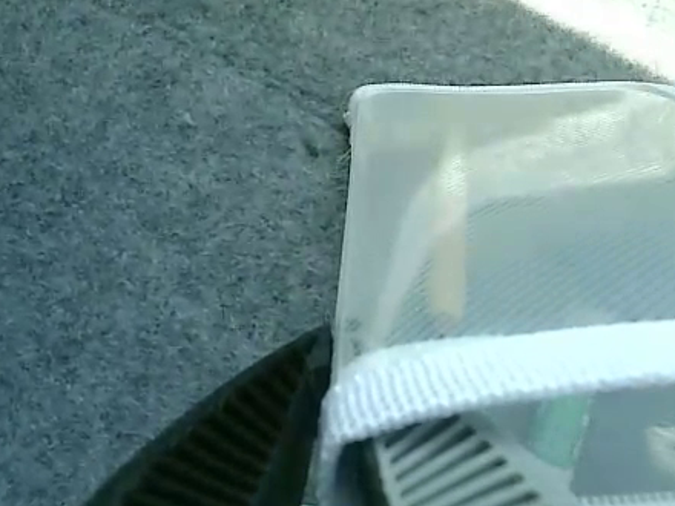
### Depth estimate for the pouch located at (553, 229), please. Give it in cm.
26.2

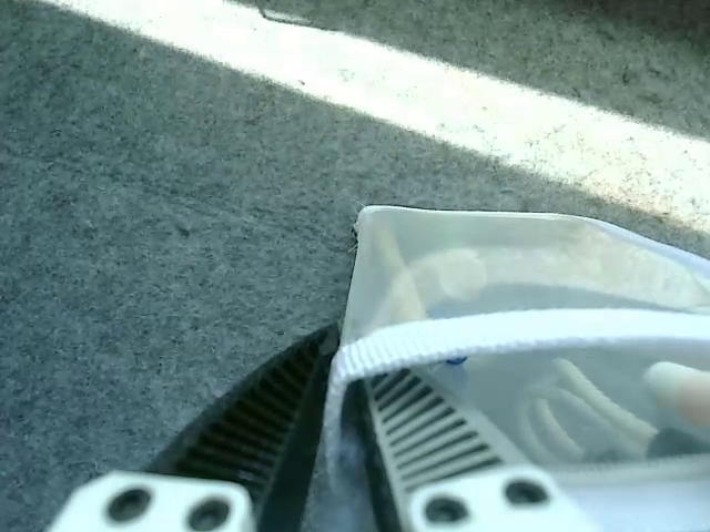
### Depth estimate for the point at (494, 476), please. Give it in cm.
7.4

